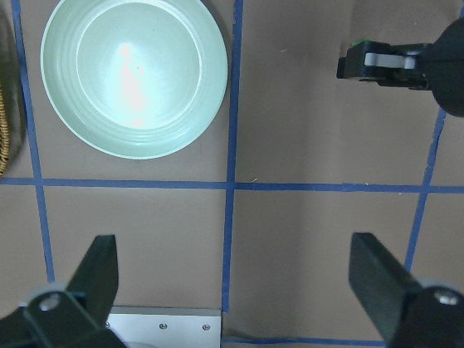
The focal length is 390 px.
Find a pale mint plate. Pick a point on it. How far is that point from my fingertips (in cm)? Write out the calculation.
Where the fingertips would meet: pixel (232, 242), depth ≈ 15.9 cm
Pale mint plate: pixel (134, 65), depth ≈ 42.7 cm
Forward = object depth − fingertip depth = 42.7 − 15.9 = 26.8 cm
Right of the fingertips ≈ -8.8 cm
Down from the fingertips ≈ -12.9 cm
Straight-line distance = √(forward² + right² + down²) = √(26.8² + (-8.8)² + (-12.9)²) = 31.0 cm
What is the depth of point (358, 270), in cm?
13.5
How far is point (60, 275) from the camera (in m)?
0.533
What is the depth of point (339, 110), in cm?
44.6
